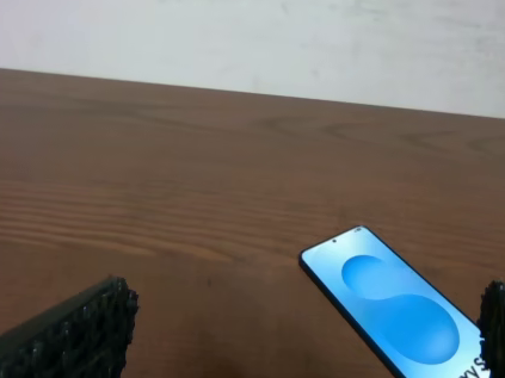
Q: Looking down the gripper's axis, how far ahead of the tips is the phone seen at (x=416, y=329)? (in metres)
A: 0.121 m.
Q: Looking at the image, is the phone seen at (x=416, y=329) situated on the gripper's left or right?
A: Going by the photo, right.
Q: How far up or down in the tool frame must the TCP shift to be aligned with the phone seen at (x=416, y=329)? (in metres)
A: It's 0.151 m down.
